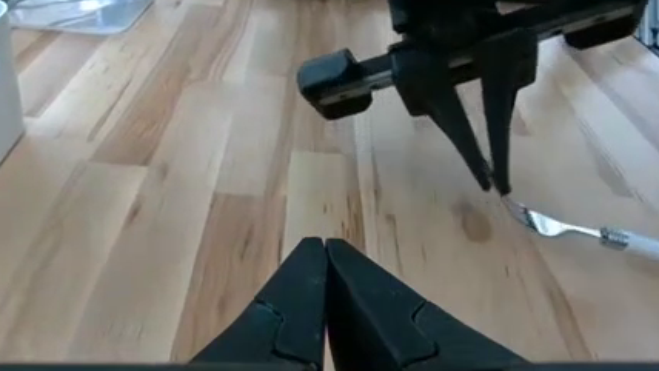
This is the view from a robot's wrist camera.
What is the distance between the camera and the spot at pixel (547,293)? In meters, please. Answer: Close to 0.264 m.
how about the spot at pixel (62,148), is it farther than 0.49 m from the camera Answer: no
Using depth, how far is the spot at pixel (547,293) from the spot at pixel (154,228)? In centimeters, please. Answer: They're about 20.7 cm apart.
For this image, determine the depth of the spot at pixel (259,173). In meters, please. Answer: Estimated at 0.313 m.
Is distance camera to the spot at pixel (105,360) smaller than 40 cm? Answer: yes
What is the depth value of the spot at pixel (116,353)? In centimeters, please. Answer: Close to 20.6 cm.
